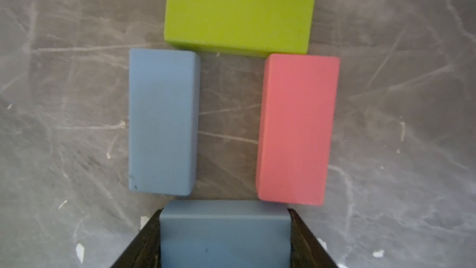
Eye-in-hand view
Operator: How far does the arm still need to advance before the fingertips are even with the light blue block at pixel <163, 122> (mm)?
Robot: In the pointing direction, the distance still to close between the jaws and the light blue block at pixel <163, 122> is 5 mm.
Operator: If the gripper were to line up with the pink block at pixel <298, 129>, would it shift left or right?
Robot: The lateral correction needed for the pink block at pixel <298, 129> is to the right.
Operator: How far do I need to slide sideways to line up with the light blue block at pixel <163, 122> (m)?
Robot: For the fingers to line up with the light blue block at pixel <163, 122>, the hand should shift 0.025 m left.
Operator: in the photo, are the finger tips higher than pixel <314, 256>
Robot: Yes.
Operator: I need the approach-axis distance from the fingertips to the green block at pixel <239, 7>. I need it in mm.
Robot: Ignoring sideways offset, the green block at pixel <239, 7> is ahead of the fingertips along the gripper's pointing direction by 19 mm.
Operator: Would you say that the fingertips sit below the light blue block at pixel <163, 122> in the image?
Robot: Yes.
